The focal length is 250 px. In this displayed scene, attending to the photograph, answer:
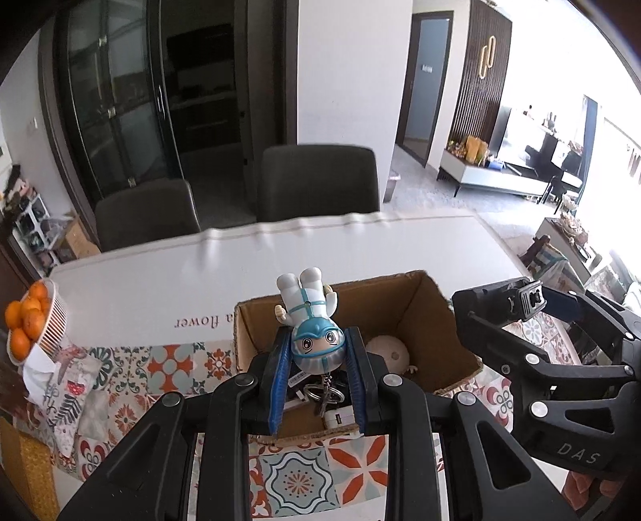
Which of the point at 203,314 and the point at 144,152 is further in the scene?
the point at 144,152

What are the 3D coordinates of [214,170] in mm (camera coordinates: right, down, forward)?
(-1126, -1116, 2362)

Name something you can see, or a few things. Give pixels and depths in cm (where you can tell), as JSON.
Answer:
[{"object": "small blue-and-white figurine keychain", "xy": [313, 321], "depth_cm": 11.0}, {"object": "printed cloth", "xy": [64, 385]}, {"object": "open cardboard box", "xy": [417, 305], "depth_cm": 31.9}]

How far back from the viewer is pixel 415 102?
8.929 ft

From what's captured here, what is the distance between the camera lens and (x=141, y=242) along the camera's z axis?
56.6cm

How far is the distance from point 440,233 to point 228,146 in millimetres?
3164

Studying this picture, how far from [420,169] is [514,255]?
8.253ft

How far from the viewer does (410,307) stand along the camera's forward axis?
0.34 meters

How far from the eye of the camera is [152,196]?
0.53m

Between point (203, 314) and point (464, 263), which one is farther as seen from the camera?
point (464, 263)

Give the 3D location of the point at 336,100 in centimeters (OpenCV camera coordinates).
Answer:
(9.8, -90.8, 107.2)

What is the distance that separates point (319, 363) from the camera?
0.340ft

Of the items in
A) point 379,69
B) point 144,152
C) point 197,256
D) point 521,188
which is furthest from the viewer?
point 521,188

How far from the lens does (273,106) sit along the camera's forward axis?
118.4cm

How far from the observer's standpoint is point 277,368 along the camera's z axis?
8.6 cm

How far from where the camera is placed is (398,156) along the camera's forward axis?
9.431 ft

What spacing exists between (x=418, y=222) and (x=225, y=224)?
1.48 m

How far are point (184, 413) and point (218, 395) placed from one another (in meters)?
0.01
